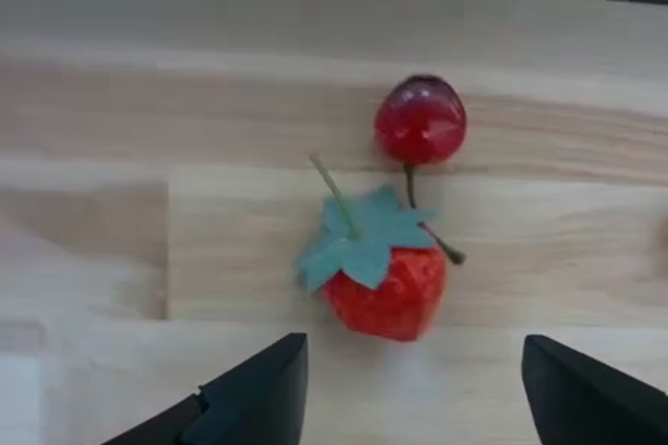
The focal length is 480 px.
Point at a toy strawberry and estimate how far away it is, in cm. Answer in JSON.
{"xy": [371, 260], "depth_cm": 11.1}
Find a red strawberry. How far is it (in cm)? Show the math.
Position in the image: (390, 311)
Edges: (327, 294), (441, 294)
Span in the image = 441 - 327 = 114 px
Actual span ≈ 2.8 cm
Distance = focal length × actual span / span in the image = 480 × 2.8 / 114 = 11.8 cm
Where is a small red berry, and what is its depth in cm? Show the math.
Position in the image: (420, 116)
Edges: (376, 119), (466, 119)
Span in the image = 466 - 376 = 90 px
Actual span ≈ 2.3 cm
Distance = focal length × actual span / span in the image = 480 × 2.3 / 90 = 12.3 cm
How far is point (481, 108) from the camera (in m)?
0.14
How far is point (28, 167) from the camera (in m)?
0.13
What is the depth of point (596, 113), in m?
0.14
